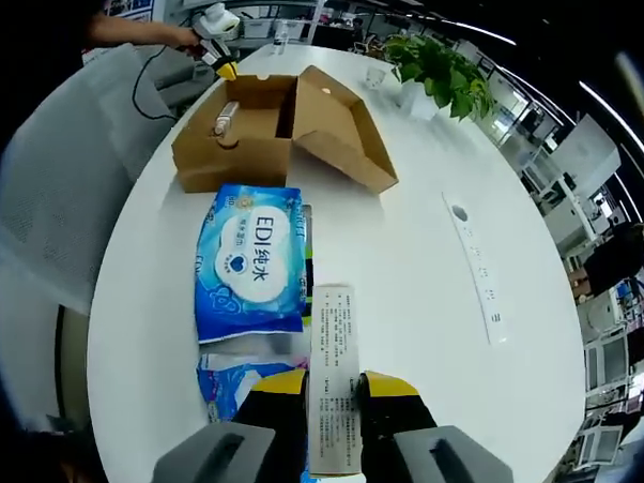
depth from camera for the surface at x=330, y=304 12.9cm
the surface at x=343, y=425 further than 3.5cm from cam yes
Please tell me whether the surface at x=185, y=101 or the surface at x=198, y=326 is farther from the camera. the surface at x=185, y=101
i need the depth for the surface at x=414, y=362 22.0cm
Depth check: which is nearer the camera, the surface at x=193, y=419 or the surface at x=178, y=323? the surface at x=193, y=419
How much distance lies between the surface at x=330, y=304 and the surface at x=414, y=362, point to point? 17.1cm
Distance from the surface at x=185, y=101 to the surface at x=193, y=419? 177.9cm
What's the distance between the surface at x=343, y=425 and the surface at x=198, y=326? 15.1cm
